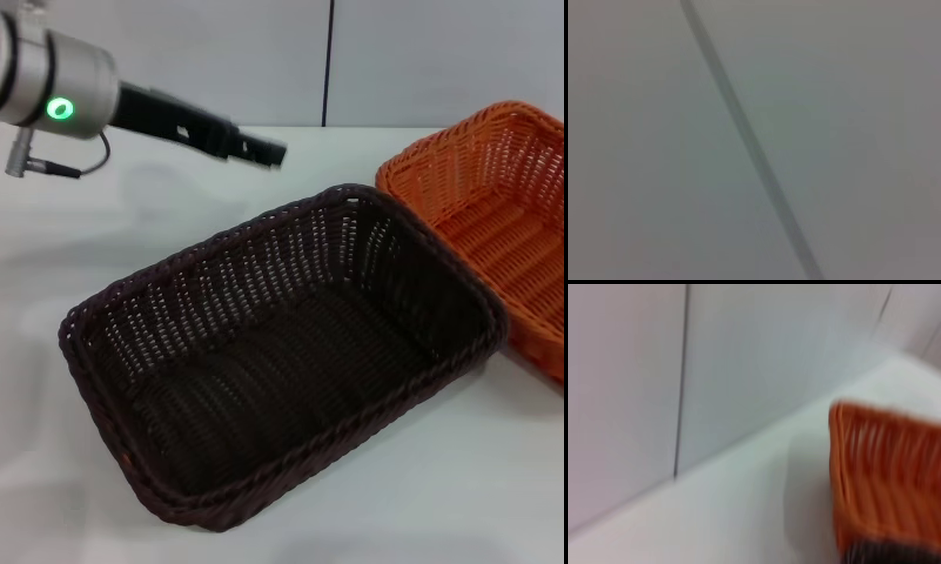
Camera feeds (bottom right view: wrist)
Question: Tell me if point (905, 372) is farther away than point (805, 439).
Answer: yes

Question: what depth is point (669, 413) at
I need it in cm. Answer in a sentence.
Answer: From the viewpoint of this photo, point (669, 413) is 36.4 centimeters away.

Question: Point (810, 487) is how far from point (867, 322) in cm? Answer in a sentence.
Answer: From point (867, 322) to point (810, 487) it is 30.0 centimeters.

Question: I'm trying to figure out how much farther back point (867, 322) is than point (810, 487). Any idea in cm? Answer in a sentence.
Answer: The additional distance from the camera to point (867, 322), beyond point (810, 487), is 10.7 centimeters.

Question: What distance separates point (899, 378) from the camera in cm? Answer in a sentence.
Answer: Judging by eye, point (899, 378) is 79.9 centimeters from the camera.

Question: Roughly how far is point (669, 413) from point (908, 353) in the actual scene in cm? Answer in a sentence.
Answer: The segment joining point (669, 413) and point (908, 353) has a length of 71.8 centimeters.

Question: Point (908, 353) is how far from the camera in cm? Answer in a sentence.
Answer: The distance between the lens and point (908, 353) is 88.0 centimeters.

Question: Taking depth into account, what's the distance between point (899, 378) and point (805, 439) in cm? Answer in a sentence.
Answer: The segment joining point (899, 378) and point (805, 439) has a length of 36.7 centimeters.

